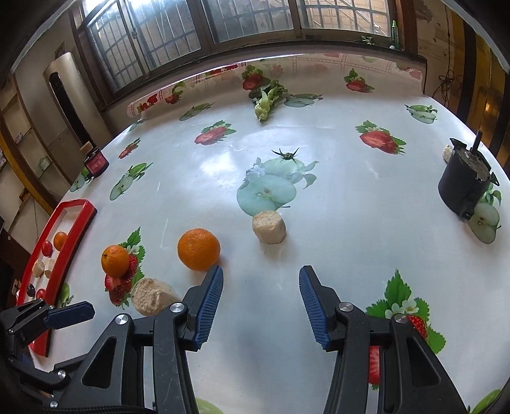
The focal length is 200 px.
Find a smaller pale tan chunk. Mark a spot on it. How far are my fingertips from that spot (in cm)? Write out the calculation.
Where the fingertips would meet: pixel (261, 273), depth ≈ 12.9 cm
Smaller pale tan chunk: pixel (268, 224), depth ≈ 15.2 cm
Forward = object depth - fingertip depth = 15.2 - 12.9 = 2.3 cm
Right of the fingertips ≈ 0.5 cm
Down from the fingertips ≈ -3.2 cm
Distance = √(forward² + right² + down²) = √(2.3² + 0.5² + (-3.2)²) = 4.0 cm
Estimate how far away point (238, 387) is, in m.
0.097
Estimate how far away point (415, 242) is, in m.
0.132
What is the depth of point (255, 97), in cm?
37.6
